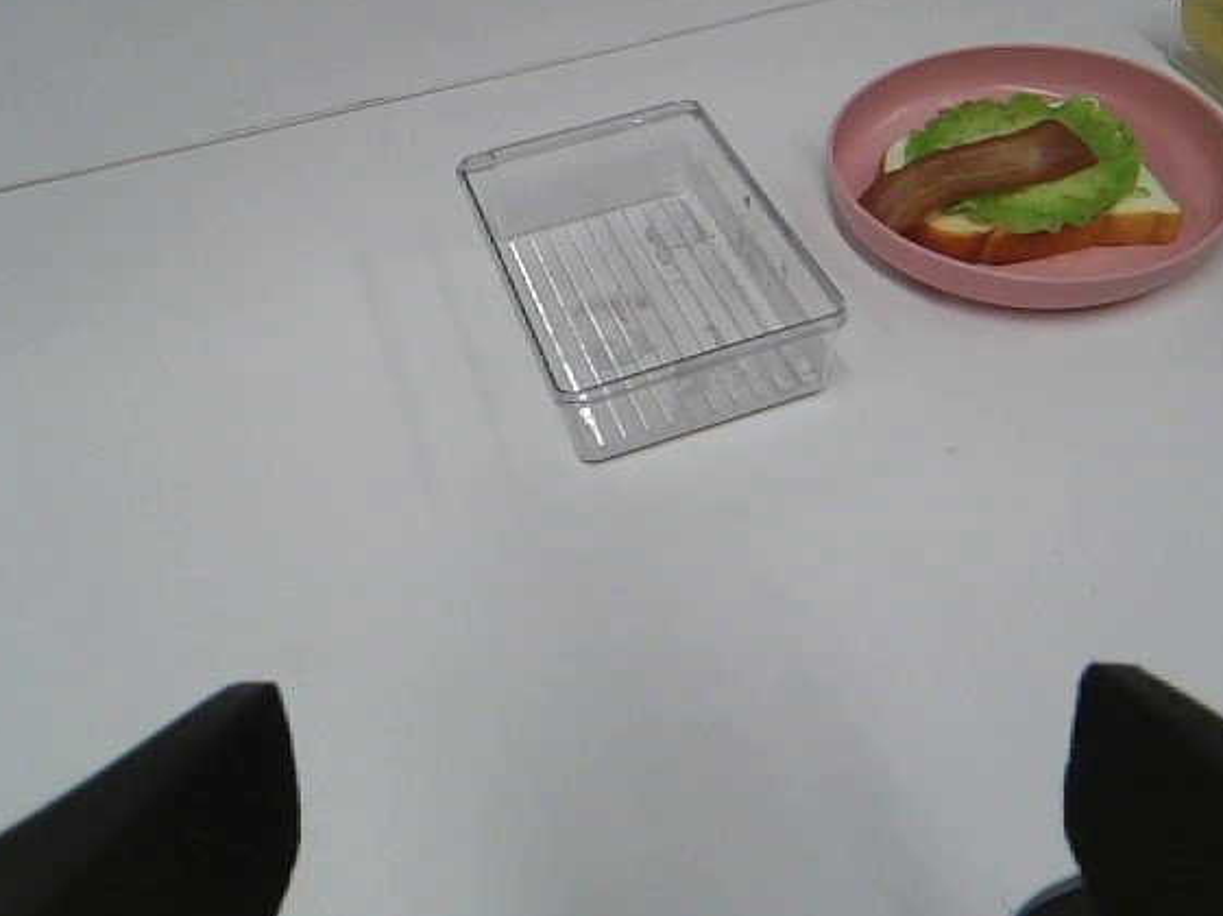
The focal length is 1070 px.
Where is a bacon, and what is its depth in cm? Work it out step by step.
Pixel: (1045, 151)
Endpoints: (867, 210), (1077, 137)
Size in the image = sqrt((1077 - 867)^2 + (210 - 137)^2) = 222 px
Real size: about 11.5 cm
Distance = focal length * real size / size in the image = 1070 * 11.5 / 222 = 55.4 cm
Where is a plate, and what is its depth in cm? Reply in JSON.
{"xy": [1191, 142], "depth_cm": 57.4}
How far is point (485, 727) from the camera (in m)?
0.393
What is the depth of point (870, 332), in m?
0.522
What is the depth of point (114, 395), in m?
0.518
